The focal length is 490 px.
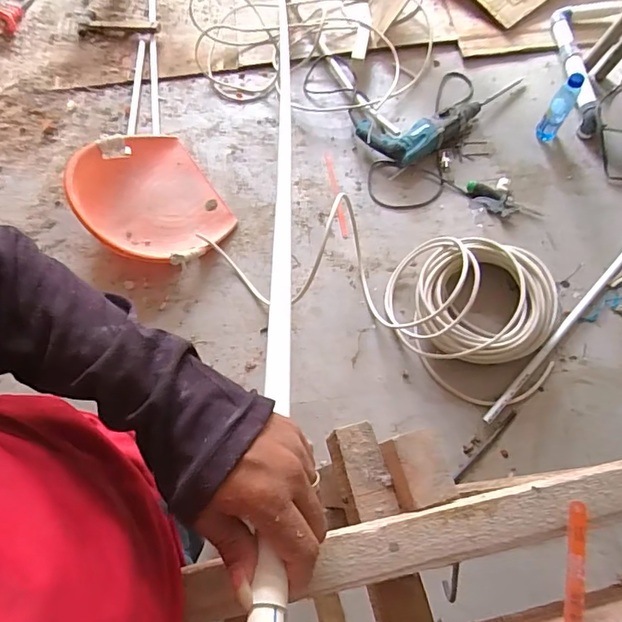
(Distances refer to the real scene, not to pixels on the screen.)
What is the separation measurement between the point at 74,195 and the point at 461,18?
147.1cm

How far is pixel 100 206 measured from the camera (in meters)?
1.433

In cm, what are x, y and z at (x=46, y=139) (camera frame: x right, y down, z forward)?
(-87.2, -56.4, 160.3)

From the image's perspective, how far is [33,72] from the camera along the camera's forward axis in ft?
5.638

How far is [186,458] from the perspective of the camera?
28.5 cm

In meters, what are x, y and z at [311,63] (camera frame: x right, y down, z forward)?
(0.001, -0.850, 1.671)

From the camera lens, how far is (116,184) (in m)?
1.451

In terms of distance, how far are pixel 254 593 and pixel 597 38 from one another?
202.5 centimetres

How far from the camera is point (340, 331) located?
4.316 ft

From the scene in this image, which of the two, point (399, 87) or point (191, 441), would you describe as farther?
point (399, 87)

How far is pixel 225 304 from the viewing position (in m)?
1.377

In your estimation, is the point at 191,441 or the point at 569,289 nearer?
the point at 191,441

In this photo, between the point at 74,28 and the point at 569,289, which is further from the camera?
the point at 74,28

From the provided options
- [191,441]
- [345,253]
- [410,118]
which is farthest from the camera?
[410,118]

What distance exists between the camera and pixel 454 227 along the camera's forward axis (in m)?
1.466

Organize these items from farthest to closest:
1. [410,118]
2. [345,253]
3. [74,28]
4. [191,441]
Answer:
[74,28] > [410,118] > [345,253] > [191,441]

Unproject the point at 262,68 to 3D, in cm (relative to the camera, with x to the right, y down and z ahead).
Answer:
(-16.4, -82.5, 165.5)

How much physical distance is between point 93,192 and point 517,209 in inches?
49.51

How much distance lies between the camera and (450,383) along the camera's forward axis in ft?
4.110

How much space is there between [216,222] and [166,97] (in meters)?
0.547

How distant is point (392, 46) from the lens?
1.643m

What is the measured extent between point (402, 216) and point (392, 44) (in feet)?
2.125

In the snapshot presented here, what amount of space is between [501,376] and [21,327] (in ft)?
3.894
